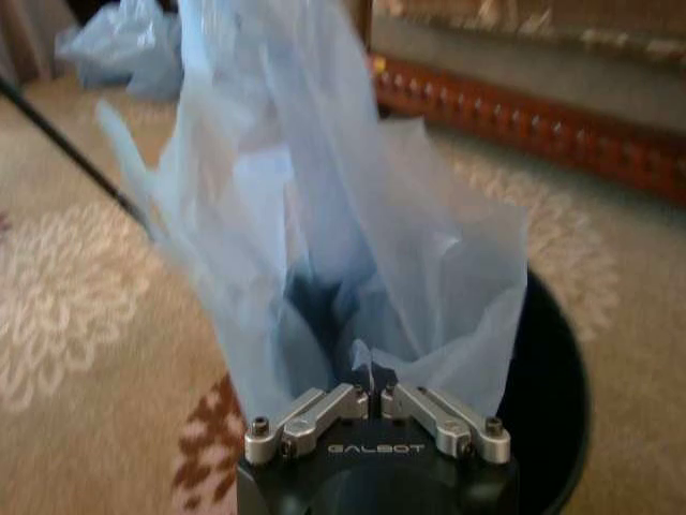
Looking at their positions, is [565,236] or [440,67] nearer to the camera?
[565,236]

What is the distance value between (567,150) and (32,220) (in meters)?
1.168

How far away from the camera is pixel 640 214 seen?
72.2 centimetres

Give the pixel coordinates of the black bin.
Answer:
(551, 376)

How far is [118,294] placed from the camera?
0.648 meters

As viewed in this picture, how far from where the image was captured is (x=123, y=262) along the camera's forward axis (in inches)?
27.51

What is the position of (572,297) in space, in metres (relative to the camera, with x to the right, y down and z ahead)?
(0.396, 0.044, 0.602)

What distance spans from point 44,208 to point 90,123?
35.0cm

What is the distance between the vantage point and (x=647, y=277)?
620mm

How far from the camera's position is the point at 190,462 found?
1.514 feet

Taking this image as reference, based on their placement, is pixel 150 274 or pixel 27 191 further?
pixel 27 191

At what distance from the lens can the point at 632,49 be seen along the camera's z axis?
20.65 inches

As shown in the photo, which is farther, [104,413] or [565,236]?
[565,236]

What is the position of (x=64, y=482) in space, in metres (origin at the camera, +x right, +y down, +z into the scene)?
(-0.366, 0.214, 0.451)

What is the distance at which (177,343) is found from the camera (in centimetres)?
57.8

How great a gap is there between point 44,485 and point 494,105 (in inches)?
35.11

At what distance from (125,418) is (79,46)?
100.0cm

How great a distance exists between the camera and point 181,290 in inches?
25.62
